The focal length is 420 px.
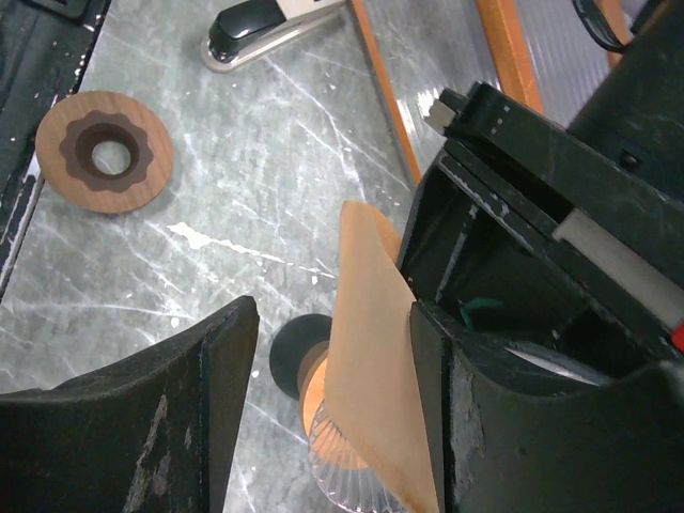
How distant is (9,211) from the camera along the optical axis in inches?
13.39

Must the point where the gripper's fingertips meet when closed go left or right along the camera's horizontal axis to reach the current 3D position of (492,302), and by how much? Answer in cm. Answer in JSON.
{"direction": "right", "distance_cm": 4.7}

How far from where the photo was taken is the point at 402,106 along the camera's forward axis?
47.9cm

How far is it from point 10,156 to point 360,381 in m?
0.352

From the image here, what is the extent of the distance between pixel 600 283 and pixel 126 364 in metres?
0.099

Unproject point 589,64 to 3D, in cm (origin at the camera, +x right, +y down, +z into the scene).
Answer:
(34.2, -27.0, 59.4)

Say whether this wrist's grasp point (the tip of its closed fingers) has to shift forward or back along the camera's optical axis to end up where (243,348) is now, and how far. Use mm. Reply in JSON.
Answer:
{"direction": "back", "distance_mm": 21}

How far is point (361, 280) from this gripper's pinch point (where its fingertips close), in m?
0.025

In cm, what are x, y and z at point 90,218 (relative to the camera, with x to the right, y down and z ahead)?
(-22.6, -3.0, 36.3)

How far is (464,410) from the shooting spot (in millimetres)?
80

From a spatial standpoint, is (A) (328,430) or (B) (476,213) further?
(A) (328,430)

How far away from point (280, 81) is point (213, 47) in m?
0.070

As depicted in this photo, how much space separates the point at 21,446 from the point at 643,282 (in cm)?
9.9

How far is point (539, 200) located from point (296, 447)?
41.7cm

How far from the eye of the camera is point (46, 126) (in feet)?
1.071

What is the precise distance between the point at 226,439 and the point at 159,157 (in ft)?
1.019

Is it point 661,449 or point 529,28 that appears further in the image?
point 529,28

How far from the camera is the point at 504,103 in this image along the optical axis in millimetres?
100

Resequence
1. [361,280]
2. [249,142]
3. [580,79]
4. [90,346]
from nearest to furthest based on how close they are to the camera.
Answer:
[361,280] < [90,346] < [249,142] < [580,79]

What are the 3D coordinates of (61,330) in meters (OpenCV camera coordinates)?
(-0.248, 0.066, 0.357)

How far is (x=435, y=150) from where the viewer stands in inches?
19.62

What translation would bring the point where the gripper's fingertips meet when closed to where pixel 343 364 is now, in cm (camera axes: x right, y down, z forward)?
(0.0, 3.1, 3.1)

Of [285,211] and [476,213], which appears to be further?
[285,211]

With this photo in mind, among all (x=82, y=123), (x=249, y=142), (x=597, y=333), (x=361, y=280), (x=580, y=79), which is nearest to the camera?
(x=597, y=333)

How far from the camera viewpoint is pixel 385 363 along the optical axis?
0.169 m

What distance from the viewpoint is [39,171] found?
1.139ft

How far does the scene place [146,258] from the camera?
0.382 meters
